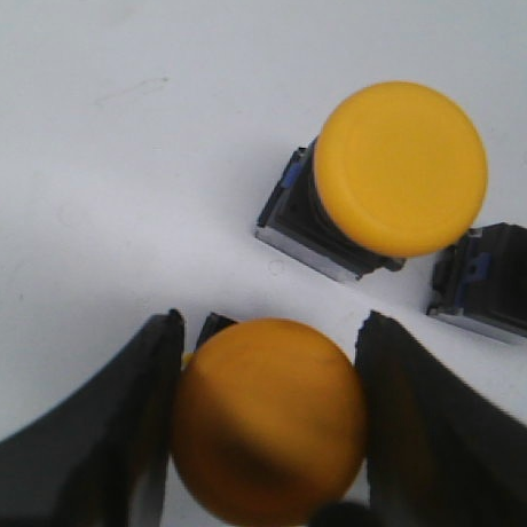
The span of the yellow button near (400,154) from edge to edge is 3.8 centimetres.
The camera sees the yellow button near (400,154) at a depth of 12.0 centimetres.
